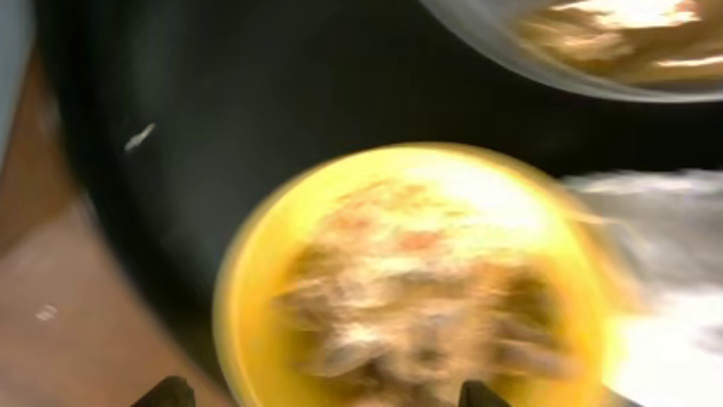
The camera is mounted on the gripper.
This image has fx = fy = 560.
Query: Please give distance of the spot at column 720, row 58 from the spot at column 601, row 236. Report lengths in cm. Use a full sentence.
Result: Measured in 3D, the distance from the spot at column 720, row 58 to the spot at column 601, row 236 is 5.8 cm.
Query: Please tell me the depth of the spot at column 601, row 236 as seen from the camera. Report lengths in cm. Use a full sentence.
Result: From where the picture was taken, the spot at column 601, row 236 is about 15.8 cm away.
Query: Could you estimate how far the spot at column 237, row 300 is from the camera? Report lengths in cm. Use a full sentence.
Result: The camera is separated from the spot at column 237, row 300 by 18.0 cm.
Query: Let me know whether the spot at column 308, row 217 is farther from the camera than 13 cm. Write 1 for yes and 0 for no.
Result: 1
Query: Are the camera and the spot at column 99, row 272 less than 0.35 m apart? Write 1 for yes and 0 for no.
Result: 1
